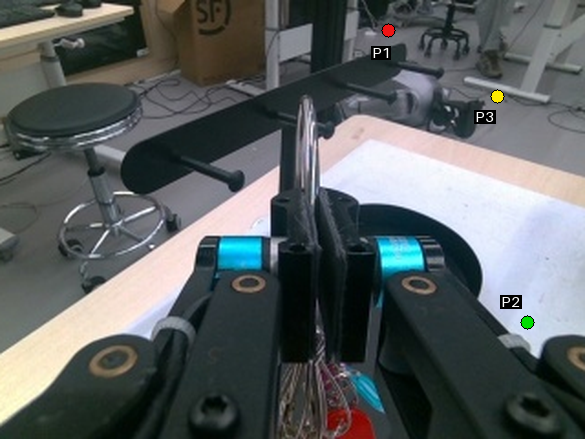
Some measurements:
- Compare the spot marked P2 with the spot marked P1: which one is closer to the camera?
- the spot marked P2
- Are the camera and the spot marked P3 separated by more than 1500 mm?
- yes
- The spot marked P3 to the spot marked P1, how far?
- 1438 mm
